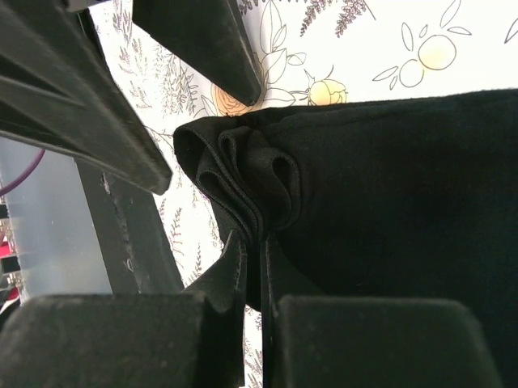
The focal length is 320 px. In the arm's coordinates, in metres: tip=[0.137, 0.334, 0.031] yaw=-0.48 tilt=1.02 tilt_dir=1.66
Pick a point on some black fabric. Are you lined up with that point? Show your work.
Black fabric: at (387, 198)
Going straight down, the gripper lands at: (273, 234)
Offset right in the picture: about 0.057 m
Offset up in the picture: about 0.021 m
Picture right, in the arm's axes = (cos(yaw), sin(yaw)) = (cos(-0.48), sin(-0.48)) = (0.887, -0.462)
Picture up, in the arm's axes = (-sin(yaw), cos(yaw)) = (0.462, 0.887)
Move = offset right * picture right + offset up * picture up = 0.057 * (0.887, -0.462) + 0.021 * (0.462, 0.887) = (0.060, -0.008) m
Goal = tip + move = (0.137, 0.334) + (0.060, -0.008) = (0.197, 0.326) m
Distance to move = sqrt(0.060^2 + (-0.008)^2) = 0.061 m
Lined up (within 0.02 m)? 0.061 >= 0.02, so no
